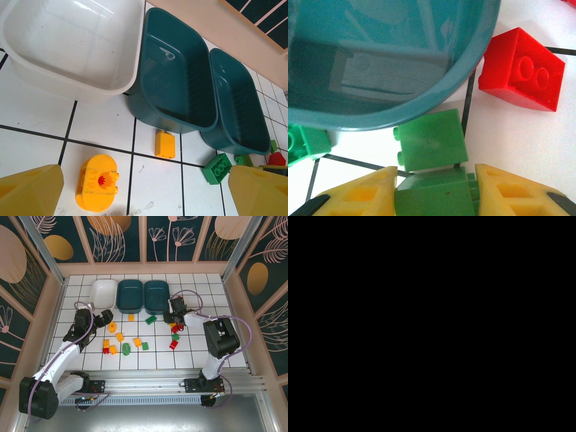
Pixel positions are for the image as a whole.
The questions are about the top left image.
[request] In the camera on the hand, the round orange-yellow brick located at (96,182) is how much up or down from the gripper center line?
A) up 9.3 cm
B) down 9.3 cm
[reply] B
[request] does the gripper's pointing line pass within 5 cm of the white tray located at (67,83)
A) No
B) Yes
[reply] A
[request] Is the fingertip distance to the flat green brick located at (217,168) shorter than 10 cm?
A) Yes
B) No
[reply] B
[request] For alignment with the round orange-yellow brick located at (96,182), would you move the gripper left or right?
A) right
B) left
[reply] B
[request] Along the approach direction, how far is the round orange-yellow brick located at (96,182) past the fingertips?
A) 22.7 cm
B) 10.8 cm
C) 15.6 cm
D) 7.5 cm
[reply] D
